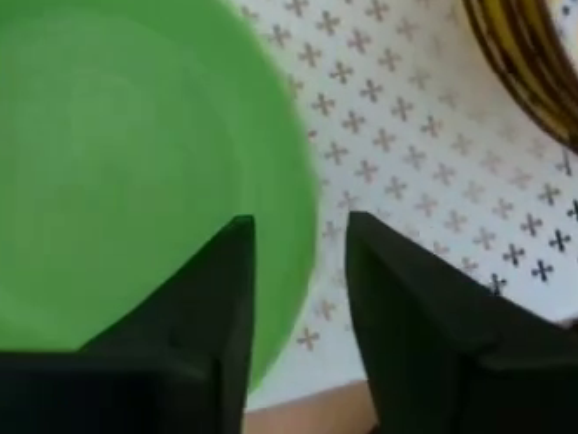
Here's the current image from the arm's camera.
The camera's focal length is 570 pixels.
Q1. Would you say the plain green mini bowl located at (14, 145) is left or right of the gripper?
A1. With respect to the fingers, the plain green mini bowl located at (14, 145) is located on the left.

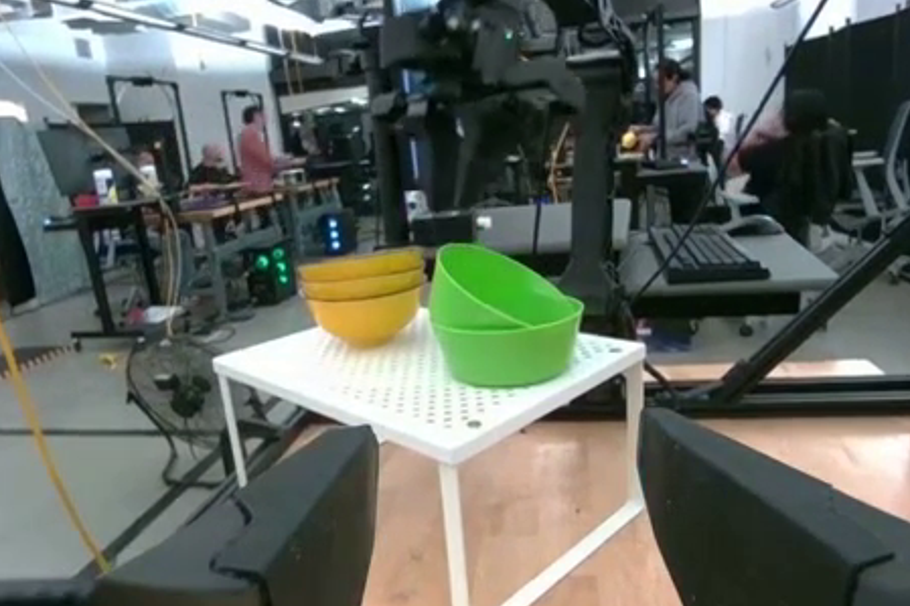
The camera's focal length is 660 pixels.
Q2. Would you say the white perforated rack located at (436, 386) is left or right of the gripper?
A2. With respect to the fingers, the white perforated rack located at (436, 386) is located on the left.

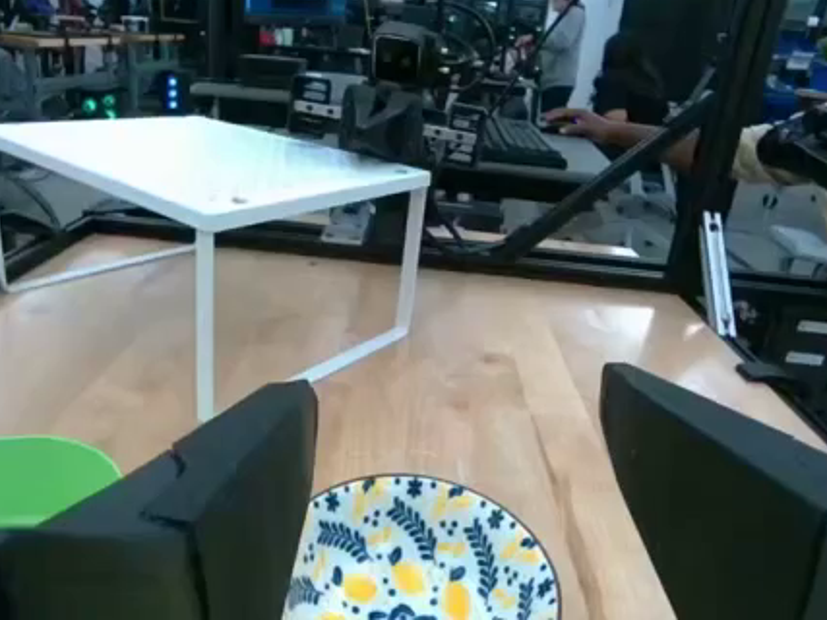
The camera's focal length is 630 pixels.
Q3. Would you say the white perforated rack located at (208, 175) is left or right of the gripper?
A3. With respect to the fingers, the white perforated rack located at (208, 175) is located on the left.

